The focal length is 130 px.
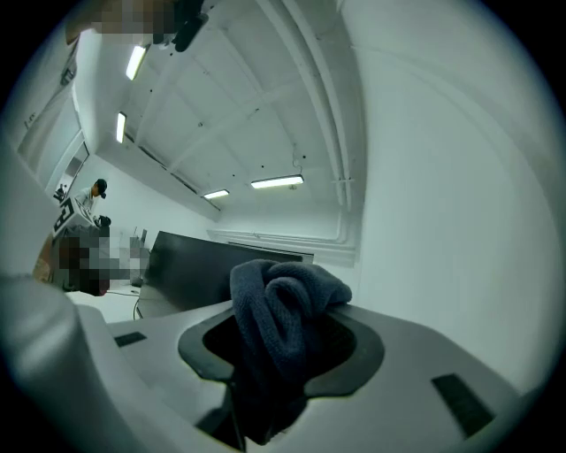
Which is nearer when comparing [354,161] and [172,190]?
[354,161]

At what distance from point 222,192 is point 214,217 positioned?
2.608 metres

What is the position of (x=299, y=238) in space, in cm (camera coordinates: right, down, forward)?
(40.4, 21.2, 329.2)

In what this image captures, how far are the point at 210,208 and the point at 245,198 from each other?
201.0 cm

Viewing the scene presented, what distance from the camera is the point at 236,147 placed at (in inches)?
103.64

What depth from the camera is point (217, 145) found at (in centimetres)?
262.1

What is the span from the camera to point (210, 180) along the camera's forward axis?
4084mm

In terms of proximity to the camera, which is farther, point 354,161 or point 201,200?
point 201,200

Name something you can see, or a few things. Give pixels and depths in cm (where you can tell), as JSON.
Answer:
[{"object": "cloth", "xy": [287, 304]}, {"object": "monitor", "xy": [208, 264], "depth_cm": 23.7}]

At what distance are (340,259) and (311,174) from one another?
211.2 centimetres

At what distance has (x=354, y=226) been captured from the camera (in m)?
2.898

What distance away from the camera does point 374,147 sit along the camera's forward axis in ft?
3.190

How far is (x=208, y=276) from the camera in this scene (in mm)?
227

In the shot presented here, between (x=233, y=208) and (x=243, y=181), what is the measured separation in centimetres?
189.3

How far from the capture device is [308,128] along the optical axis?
1.955 meters

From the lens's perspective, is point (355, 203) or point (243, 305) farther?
point (355, 203)

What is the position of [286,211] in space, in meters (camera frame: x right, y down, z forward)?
(0.118, -0.552, 4.048)

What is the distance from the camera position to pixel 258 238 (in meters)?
4.127
